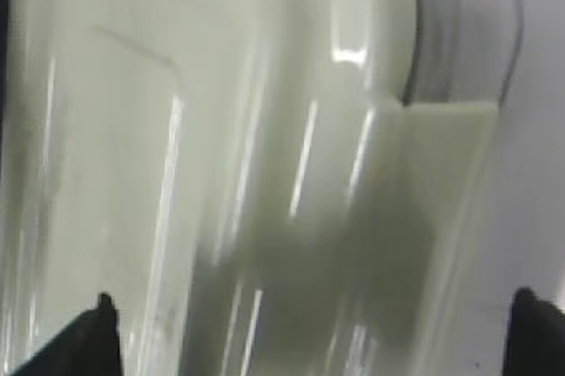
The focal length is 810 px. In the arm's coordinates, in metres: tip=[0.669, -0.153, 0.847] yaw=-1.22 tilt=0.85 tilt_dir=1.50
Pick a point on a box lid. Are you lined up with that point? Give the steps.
Box lid: pixel (216, 197)
Where the gripper would land if lowered vertically: (310, 354)
Gap right in the image ≈ -0.012 m
Gap up in the image ≈ 0.022 m
Image right, in the arm's axes = (cos(yaw), sin(yaw)) = (cos(-1.22), sin(-1.22)) = (0.344, -0.939)
Image up, in the arm's axes = (-sin(yaw), cos(yaw)) = (0.939, 0.344)
Move = gap right * image right + gap up * image up = -0.012 * (0.344, -0.939) + 0.022 * (0.939, 0.344) = (0.017, 0.019) m
New position = tip + move = (0.669, -0.153) + (0.017, 0.019) = (0.686, -0.134) m
Distance to move = sqrt(0.017^2 + 0.019^2) = 0.025 m
Lined up (within 0.02 m)? 0.025 >= 0.02, so no
